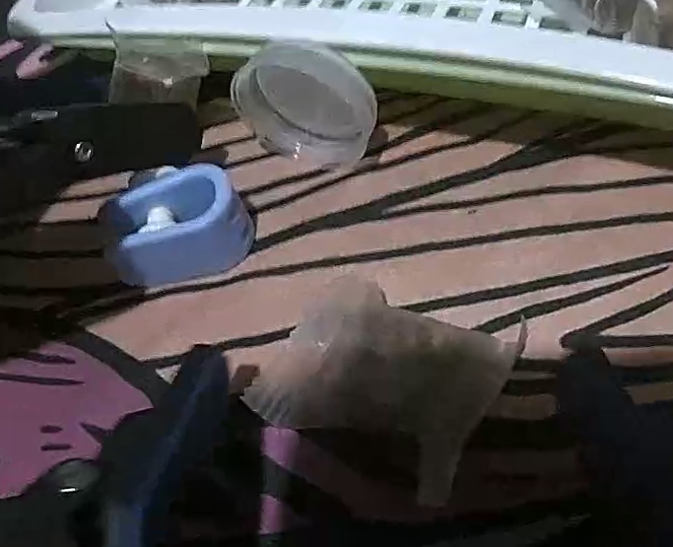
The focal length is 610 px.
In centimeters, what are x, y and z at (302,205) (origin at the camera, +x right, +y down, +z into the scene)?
(-1.0, -1.9, 16.9)

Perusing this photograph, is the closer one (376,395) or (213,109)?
(376,395)

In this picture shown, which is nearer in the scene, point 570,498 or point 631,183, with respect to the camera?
point 570,498

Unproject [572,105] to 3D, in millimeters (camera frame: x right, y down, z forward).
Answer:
(62, -44, 147)

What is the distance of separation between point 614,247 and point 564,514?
0.219ft

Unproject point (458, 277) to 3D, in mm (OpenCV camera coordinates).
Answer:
(30, 1, 145)

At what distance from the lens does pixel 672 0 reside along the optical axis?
0.129 metres

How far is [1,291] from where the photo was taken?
0.584ft

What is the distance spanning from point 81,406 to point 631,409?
0.425 ft

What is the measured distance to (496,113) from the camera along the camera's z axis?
0.172 meters

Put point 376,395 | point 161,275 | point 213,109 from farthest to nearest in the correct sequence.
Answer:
point 213,109 → point 161,275 → point 376,395

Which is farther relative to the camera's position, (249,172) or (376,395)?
(249,172)

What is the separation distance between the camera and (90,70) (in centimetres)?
23.9

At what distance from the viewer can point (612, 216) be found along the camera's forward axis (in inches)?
5.63

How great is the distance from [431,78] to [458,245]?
0.048 m

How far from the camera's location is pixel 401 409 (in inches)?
5.12

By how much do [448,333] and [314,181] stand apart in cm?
6.3

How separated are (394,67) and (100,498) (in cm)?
11.9

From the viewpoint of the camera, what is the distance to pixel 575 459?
0.114 metres

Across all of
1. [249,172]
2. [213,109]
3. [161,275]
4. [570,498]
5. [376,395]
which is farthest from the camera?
[213,109]

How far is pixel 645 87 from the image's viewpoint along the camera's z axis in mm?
119

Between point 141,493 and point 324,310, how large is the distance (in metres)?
0.077

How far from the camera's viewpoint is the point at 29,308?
0.171 meters
